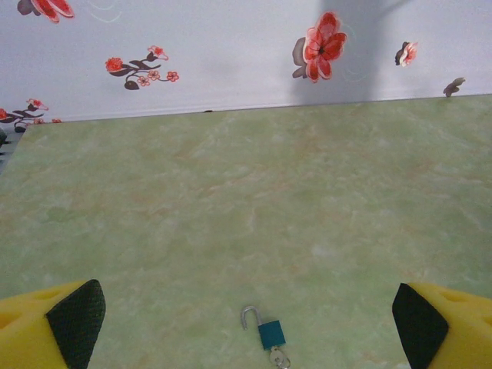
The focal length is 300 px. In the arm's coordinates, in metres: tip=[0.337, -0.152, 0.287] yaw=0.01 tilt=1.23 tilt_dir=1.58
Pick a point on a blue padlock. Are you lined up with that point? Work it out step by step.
Blue padlock: at (271, 334)
Spot straight below the gripper: below the picture
Offset right in the picture ≈ 0.028 m
Offset up in the picture ≈ 0.052 m
Picture right, in the arm's axes = (cos(yaw), sin(yaw)) = (cos(0.01), sin(0.01)) = (1.000, 0.010)
Picture up, in the arm's axes = (-sin(yaw), cos(yaw)) = (-0.010, 1.000)
Move = offset right × picture right + offset up × picture up = 0.028 × (1.000, 0.010) + 0.052 × (-0.010, 1.000) = (0.027, 0.052) m
Target = tip + move = (0.337, -0.152) + (0.027, 0.052) = (0.364, -0.100) m
Distance to move = √(0.027² + 0.052²) = 0.059 m
Lined up (within 0.02 m)? 0.059 ≥ 0.02, so no
